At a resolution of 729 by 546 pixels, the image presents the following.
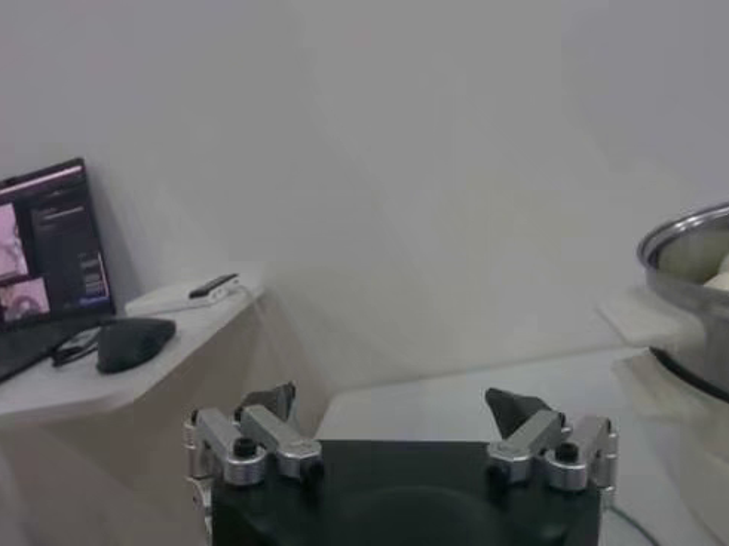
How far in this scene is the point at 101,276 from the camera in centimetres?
77.3

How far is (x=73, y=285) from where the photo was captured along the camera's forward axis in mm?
782

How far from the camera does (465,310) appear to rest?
28.00 inches

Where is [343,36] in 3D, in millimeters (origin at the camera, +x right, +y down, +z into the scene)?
(-28, -317, 655)

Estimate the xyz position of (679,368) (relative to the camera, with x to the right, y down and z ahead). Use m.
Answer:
(0.216, 0.066, 0.328)

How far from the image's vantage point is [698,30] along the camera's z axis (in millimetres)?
575

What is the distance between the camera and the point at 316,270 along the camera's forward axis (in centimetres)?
74.1

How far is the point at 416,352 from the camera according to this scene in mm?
741

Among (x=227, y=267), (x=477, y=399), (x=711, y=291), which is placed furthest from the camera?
(x=227, y=267)

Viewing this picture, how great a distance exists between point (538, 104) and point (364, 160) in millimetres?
241

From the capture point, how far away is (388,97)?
66.2cm

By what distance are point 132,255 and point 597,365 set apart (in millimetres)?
718

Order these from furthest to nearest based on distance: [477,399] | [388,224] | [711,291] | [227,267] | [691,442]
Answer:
1. [227,267]
2. [388,224]
3. [477,399]
4. [691,442]
5. [711,291]

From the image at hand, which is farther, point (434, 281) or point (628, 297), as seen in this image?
point (434, 281)

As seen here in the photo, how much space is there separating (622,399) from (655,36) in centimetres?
44.0

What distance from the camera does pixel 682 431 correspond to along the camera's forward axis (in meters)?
0.355

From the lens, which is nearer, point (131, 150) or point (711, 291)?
point (711, 291)

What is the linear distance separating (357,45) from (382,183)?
7.31 inches

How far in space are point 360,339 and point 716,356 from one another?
516 millimetres

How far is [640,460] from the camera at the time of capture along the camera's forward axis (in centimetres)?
46.8

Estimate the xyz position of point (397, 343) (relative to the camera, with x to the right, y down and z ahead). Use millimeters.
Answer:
(50, 107, 744)

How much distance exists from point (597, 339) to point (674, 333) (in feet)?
1.343

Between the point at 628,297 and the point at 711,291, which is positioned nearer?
the point at 711,291
